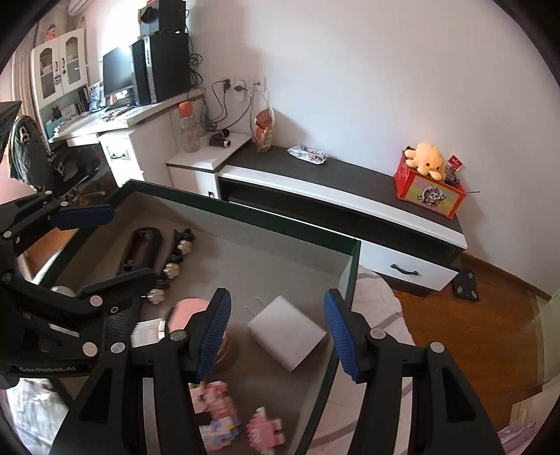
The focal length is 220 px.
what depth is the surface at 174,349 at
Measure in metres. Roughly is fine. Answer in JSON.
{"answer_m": 0.06}
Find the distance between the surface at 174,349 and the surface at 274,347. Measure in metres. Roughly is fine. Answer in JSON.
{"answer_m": 0.10}
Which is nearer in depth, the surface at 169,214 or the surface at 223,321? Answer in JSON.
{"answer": "surface at 223,321"}
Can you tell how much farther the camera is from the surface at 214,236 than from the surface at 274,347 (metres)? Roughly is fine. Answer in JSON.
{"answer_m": 0.09}
